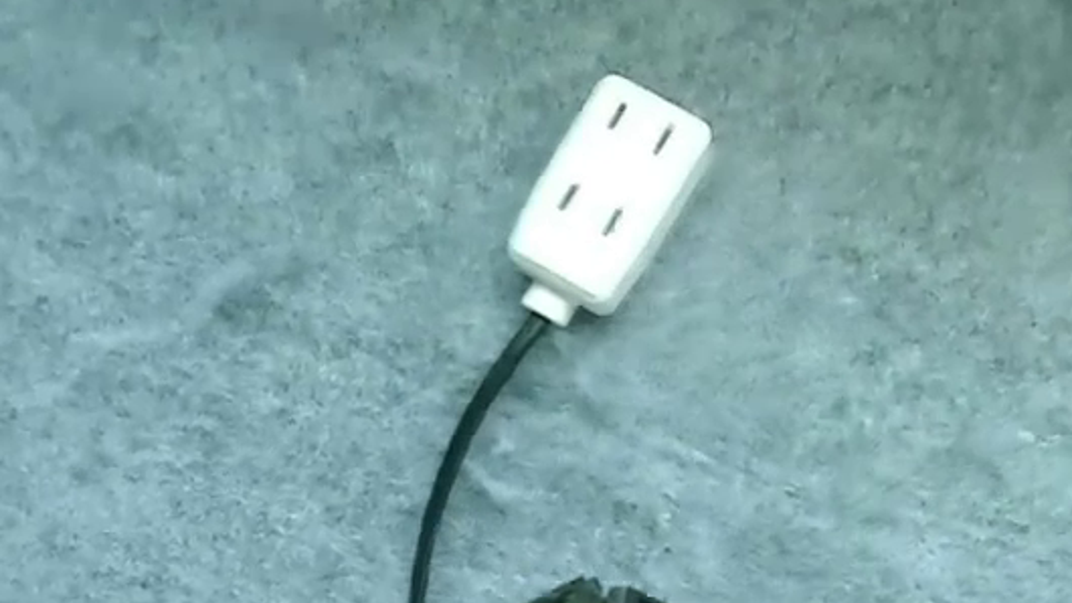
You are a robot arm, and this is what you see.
How wide is the white plug at x=628, y=166 from the gripper's point of view? Tell me briefly. About 3.2 centimeters.
real length of the white plug at x=628, y=166? Answer in a sentence. It's 5.9 centimeters long.
